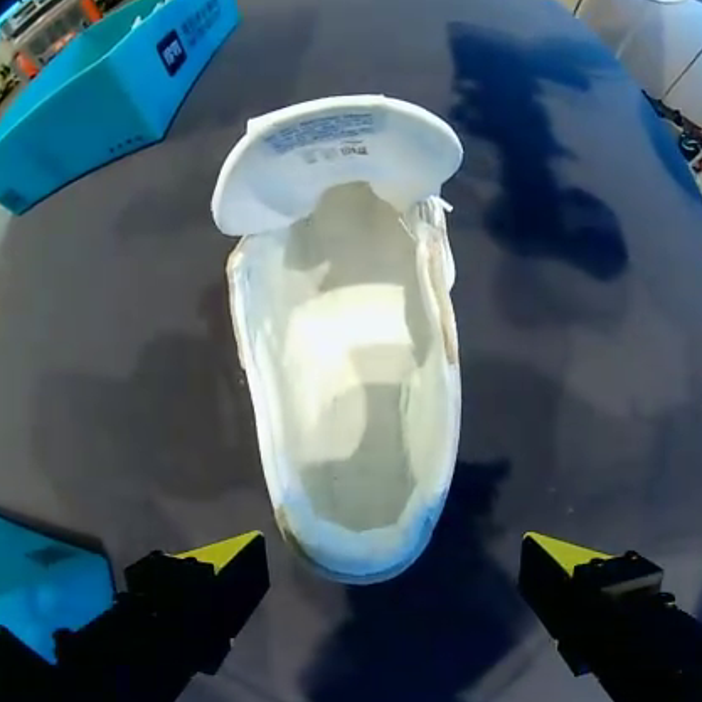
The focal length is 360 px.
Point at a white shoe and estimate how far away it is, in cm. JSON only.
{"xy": [300, 164], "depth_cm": 8.9}
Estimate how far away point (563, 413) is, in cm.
22.9
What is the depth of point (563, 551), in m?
0.080
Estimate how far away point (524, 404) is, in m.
0.229
